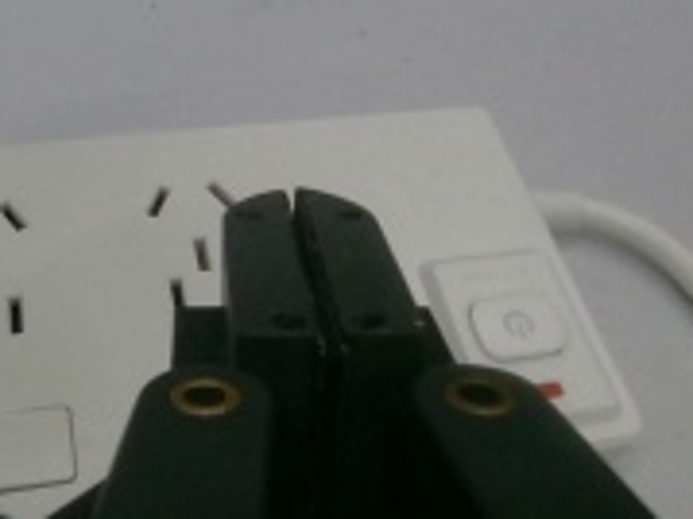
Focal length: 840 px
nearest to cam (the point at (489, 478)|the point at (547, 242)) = point at (489, 478)
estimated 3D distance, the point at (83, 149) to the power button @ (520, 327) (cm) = 9.8
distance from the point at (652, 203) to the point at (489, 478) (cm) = 18.8
